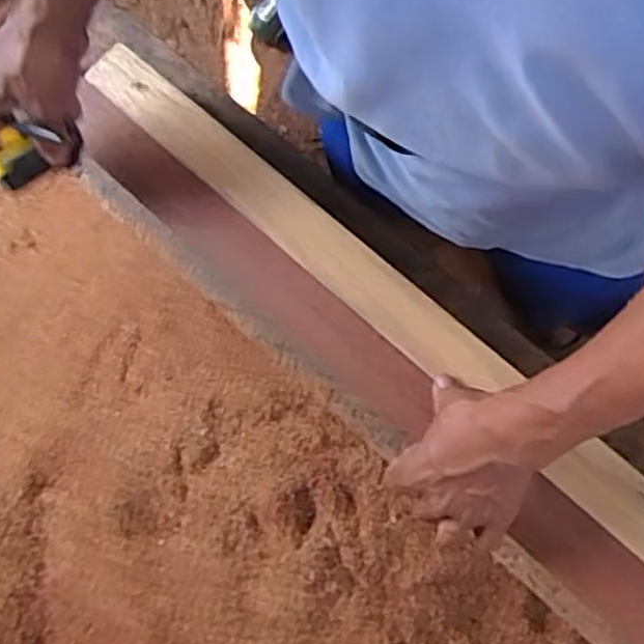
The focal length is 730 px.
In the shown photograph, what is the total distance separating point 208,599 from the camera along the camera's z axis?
82.4 centimetres

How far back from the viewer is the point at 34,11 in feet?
1.798

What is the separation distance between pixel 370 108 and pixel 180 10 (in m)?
1.176

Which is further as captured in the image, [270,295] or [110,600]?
[110,600]

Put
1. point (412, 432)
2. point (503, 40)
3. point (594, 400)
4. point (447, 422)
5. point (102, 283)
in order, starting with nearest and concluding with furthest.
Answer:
point (503, 40) → point (594, 400) → point (447, 422) → point (412, 432) → point (102, 283)

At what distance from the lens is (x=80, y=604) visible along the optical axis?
35.05 inches

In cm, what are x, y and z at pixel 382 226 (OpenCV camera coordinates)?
(6.8, -10.6, 79.9)

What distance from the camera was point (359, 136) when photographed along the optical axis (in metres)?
0.597

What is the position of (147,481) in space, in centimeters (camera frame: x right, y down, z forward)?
(-18.0, 16.5, 85.7)

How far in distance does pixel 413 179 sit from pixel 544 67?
0.259 metres

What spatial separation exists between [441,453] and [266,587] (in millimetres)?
338

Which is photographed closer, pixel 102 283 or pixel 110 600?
pixel 110 600

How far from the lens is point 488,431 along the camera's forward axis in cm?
49.0

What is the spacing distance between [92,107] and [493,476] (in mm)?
496

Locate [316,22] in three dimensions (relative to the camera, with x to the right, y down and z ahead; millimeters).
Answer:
(-3, -162, 379)

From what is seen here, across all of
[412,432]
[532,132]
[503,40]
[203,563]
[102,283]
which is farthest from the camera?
[102,283]

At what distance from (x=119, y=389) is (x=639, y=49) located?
0.757 metres

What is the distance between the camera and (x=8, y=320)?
3.505ft

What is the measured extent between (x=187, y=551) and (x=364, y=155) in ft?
1.532

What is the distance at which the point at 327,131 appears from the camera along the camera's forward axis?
2.645ft

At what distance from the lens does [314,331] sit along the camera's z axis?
69.4 centimetres

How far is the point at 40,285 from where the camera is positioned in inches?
41.76

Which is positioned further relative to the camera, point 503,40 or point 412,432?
point 412,432
